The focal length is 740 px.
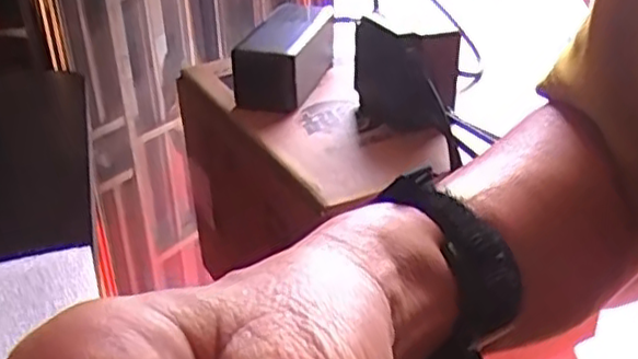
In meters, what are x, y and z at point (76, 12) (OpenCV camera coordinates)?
(-0.245, -0.168, 0.736)

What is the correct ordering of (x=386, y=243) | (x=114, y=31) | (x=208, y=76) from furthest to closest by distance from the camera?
(x=114, y=31), (x=208, y=76), (x=386, y=243)

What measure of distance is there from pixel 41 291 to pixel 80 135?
0.356m

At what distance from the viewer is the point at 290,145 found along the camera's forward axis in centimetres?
54.1

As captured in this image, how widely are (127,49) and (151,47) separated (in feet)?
0.168

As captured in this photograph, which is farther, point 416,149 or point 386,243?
point 416,149

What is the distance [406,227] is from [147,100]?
0.747 metres

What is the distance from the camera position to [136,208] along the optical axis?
84.9 cm

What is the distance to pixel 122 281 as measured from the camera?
35.32 inches

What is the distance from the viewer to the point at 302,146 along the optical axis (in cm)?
54.1

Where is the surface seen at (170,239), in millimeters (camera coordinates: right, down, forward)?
(-192, 77, 949)

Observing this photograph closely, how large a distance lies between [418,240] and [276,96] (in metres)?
0.377

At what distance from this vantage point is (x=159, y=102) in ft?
3.091

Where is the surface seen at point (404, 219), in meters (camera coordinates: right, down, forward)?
(0.025, 0.012, 0.219)

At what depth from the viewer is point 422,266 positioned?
21.0cm

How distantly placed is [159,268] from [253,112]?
16.47 inches

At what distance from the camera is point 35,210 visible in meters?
0.694

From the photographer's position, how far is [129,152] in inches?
31.52

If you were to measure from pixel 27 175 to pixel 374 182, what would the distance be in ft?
1.095

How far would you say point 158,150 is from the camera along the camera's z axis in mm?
815

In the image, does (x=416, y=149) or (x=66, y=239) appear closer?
(x=416, y=149)

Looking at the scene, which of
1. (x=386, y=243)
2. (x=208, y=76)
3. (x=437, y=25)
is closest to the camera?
(x=386, y=243)
